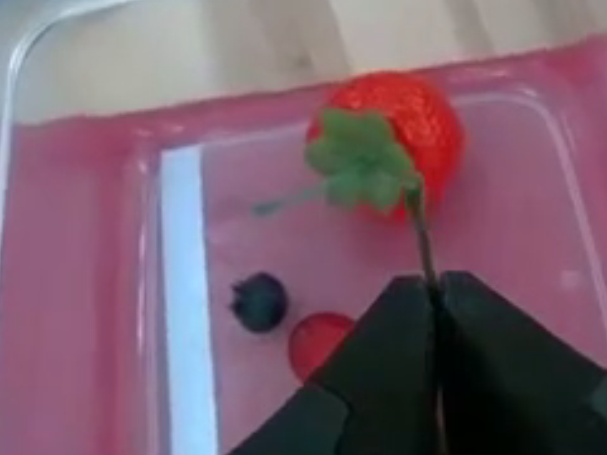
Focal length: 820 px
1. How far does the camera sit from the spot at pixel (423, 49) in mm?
About 241 mm.
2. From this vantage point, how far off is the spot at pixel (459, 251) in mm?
About 215 mm.
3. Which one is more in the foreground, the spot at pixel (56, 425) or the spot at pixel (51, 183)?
The spot at pixel (56, 425).
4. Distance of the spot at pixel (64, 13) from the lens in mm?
About 200 mm.
